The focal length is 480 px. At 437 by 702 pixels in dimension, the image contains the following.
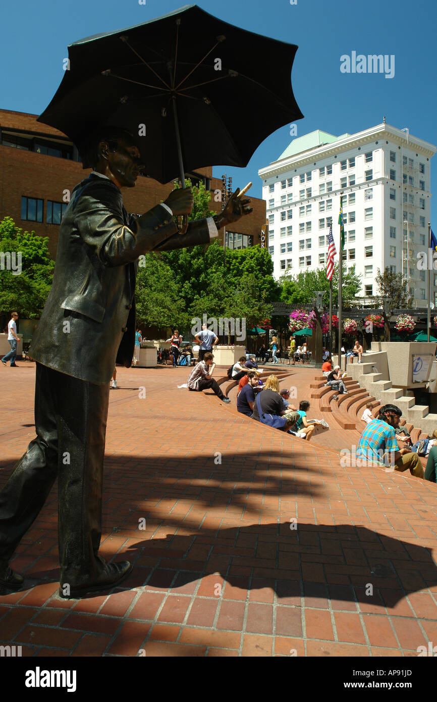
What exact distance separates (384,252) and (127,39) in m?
67.7

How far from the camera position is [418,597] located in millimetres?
2570

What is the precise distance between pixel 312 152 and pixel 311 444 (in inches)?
3027

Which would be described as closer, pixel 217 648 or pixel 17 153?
pixel 217 648

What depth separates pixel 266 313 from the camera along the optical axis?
28.2 metres

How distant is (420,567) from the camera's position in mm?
2920

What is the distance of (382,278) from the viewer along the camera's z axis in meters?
50.0

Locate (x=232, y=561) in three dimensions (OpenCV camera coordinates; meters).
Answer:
(0.09, 1.29, 2.94)

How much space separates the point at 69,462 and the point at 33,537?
3.98 ft

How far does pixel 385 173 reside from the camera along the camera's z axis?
66188 millimetres

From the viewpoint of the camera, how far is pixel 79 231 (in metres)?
2.38

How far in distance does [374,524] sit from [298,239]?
7727 centimetres

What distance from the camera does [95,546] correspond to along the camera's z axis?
2490 mm

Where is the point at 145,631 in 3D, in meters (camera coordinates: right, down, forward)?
(-0.33, 1.28, 2.19)

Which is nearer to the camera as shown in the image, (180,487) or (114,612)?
(114,612)

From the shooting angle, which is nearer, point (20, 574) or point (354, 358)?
point (20, 574)

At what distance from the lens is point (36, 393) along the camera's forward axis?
250cm

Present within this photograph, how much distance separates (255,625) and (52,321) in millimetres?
1780

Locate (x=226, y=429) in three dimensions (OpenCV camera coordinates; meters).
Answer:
(0.12, 1.21, 7.42)

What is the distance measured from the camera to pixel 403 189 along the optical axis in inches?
2709

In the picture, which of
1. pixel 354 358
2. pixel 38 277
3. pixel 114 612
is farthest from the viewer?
pixel 38 277

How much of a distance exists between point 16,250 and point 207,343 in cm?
1580
